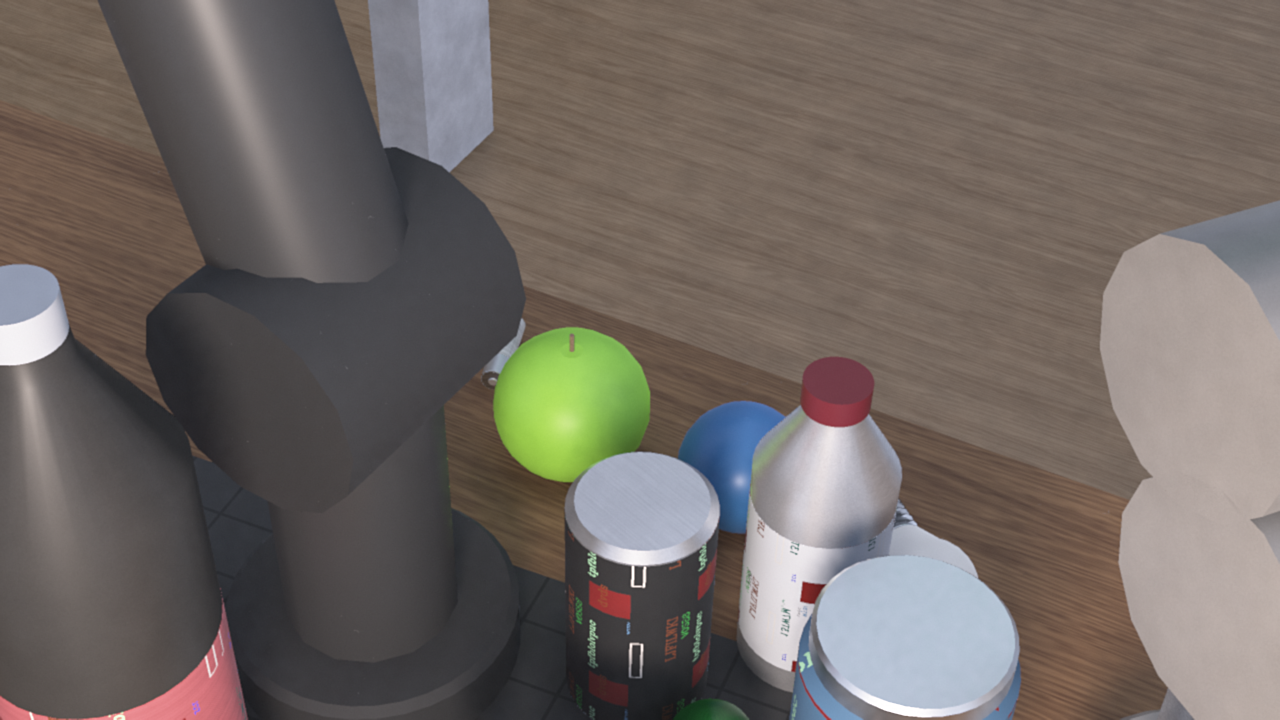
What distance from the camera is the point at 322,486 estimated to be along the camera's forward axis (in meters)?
0.67

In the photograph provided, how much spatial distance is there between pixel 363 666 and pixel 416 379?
17.5 cm

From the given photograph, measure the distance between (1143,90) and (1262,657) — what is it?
212.2cm

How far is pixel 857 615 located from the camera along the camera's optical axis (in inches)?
27.06

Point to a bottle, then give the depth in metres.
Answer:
(812, 511), 0.740 metres

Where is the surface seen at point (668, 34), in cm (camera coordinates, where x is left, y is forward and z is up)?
(-4.3, 266.0, 49.6)

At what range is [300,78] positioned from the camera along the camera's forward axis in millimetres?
614

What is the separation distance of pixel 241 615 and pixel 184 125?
0.896 feet

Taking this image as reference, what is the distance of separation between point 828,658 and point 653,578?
89 mm

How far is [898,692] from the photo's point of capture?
25.97 inches

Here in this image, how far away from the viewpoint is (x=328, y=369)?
635mm

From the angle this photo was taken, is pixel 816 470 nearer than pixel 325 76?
No

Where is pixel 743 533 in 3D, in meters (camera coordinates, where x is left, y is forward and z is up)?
(-0.052, 0.881, -0.087)

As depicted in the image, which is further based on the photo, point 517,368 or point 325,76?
point 517,368

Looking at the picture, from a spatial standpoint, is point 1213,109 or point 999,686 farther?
point 1213,109

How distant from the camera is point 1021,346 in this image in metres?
2.13

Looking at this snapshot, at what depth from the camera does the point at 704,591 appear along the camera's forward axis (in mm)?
752

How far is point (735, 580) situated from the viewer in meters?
0.87
